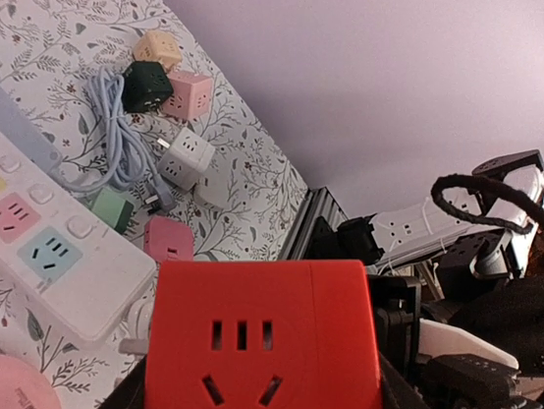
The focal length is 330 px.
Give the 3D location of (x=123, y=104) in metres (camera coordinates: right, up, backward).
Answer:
(-0.213, 0.142, -0.433)

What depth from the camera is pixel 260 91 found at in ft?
2.470

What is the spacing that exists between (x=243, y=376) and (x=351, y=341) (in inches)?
1.12

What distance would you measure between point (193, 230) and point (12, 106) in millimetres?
283

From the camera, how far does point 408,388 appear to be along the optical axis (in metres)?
0.071

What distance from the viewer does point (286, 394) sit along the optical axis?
0.235ft

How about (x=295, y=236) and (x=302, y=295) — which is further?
(x=295, y=236)

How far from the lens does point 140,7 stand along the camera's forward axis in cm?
55.1

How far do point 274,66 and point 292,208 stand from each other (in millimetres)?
321

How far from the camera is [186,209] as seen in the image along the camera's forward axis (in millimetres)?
457

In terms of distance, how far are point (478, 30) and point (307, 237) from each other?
1.840 feet

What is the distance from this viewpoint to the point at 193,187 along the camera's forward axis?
0.486m

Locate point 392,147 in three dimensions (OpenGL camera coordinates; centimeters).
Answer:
(27.7, 12.8, -73.0)

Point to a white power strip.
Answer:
(20,213)

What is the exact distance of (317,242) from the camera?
26.17 inches

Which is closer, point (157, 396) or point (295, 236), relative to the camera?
point (157, 396)

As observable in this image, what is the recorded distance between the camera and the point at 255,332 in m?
0.080

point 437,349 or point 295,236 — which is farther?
point 295,236
